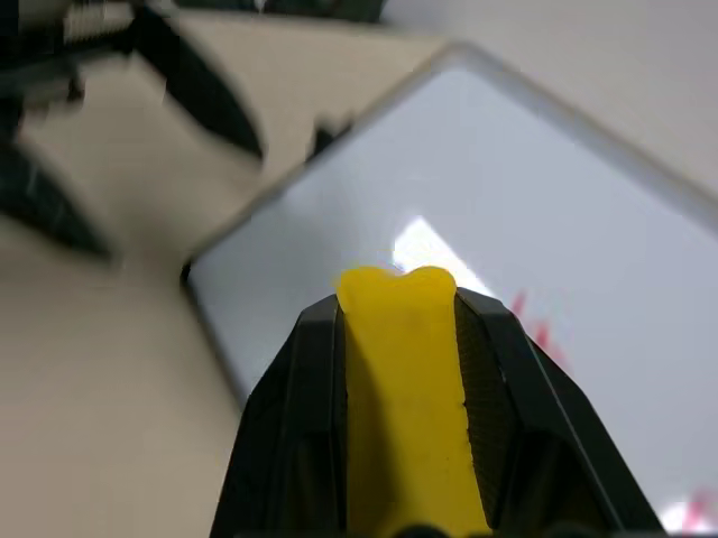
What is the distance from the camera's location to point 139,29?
0.580 feet

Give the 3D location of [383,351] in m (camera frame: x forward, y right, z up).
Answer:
(0.090, 0.006, -0.017)

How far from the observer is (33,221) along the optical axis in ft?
0.416

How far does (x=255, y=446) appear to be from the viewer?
60mm

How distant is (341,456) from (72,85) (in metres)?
0.172

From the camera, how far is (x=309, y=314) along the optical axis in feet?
0.300

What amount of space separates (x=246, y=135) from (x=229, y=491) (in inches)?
6.33

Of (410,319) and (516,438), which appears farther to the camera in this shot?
(410,319)

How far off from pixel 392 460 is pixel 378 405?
0.033 feet

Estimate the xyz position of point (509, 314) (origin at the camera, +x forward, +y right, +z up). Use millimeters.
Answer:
(84, 30, -9)

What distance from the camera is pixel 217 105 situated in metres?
0.185

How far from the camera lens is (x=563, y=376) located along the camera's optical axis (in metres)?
0.069

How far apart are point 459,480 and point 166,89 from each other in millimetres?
189

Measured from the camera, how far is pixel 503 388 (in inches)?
2.60

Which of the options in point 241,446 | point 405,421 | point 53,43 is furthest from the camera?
point 53,43

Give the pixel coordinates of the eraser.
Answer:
[406,387]

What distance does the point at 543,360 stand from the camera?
72mm

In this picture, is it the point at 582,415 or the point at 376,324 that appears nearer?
the point at 582,415
